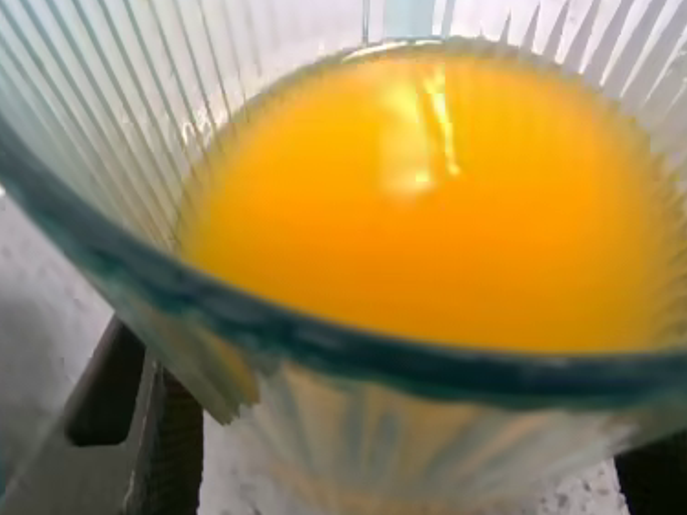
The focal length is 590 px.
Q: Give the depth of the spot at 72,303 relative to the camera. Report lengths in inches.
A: About 10.5 inches.
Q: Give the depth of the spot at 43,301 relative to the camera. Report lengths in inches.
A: About 10.7 inches.
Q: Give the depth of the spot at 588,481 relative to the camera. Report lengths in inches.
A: About 7.3 inches.
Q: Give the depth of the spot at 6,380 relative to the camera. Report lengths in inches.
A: About 9.9 inches.
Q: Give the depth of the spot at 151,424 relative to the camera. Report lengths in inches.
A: About 3.0 inches.
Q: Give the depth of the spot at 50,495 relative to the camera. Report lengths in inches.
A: About 2.7 inches.
